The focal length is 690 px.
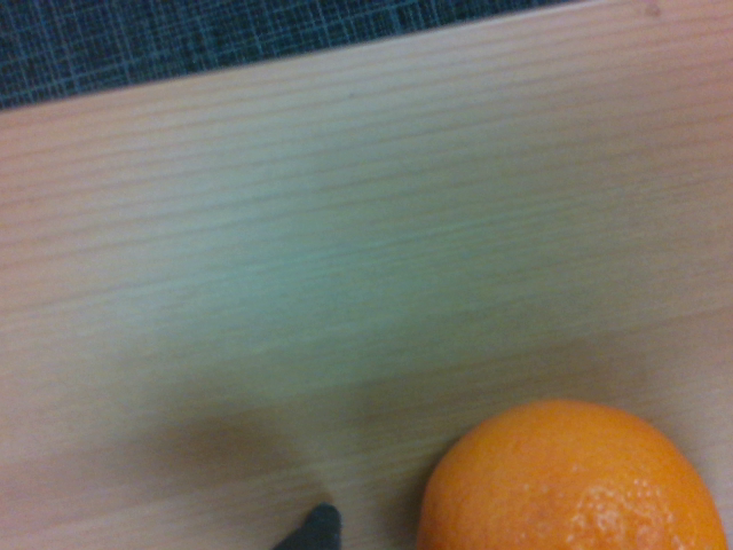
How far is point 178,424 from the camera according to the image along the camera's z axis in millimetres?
124

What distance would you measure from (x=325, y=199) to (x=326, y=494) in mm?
53

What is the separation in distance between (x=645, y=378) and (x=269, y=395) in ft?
0.227

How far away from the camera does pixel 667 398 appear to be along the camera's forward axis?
130 millimetres

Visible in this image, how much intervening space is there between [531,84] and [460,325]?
4.6cm

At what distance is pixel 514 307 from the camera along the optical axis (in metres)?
0.128

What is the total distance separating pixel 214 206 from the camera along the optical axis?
0.123 m

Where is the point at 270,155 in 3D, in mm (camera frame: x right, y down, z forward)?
(-17, -20, 124)

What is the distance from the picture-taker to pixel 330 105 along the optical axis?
12.4cm

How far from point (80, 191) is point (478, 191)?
0.070 meters

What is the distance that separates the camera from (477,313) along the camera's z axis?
127 millimetres

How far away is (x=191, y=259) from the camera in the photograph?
123 millimetres

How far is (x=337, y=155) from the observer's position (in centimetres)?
12.4

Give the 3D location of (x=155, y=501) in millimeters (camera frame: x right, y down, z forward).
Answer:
(-38, 41, 124)

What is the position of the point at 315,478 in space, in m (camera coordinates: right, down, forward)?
(-0.010, 0.038, 0.126)

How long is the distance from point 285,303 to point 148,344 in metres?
0.025

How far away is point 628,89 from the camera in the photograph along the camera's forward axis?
127 millimetres

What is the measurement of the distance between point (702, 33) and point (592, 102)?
24 mm
